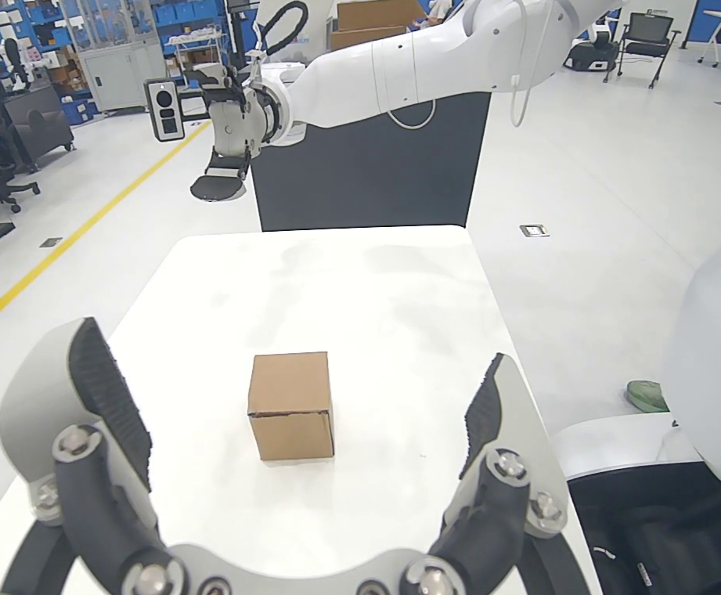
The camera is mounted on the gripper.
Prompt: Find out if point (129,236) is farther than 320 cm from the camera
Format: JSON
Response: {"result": false}

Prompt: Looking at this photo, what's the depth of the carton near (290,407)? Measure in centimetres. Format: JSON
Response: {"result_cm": 34.1}

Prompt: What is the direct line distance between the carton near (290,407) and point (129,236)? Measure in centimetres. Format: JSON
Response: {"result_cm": 240.8}

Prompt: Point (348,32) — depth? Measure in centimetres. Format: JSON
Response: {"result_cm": 112.1}

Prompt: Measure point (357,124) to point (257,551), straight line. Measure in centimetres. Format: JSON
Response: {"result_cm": 117.6}

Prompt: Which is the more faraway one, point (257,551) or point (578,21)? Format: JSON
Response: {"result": "point (578,21)"}

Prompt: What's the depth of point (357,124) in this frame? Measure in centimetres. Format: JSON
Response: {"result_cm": 120.5}

